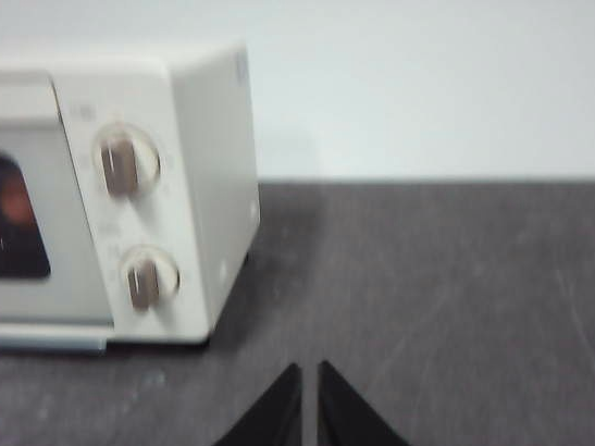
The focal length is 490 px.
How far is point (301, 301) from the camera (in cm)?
41.5
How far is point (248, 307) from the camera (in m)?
0.409
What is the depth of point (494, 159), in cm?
69.5
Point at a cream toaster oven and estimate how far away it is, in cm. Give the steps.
Location: (106, 201)
Endpoints: (102, 54), (105, 344)
Span in the image = sqrt((105 - 102)^2 + (344 - 54)^2) = 290 px
Real span: about 18.3 cm
Depth = focal length * real span / span in the image = 490 * 18.3 / 290 = 30.9 cm
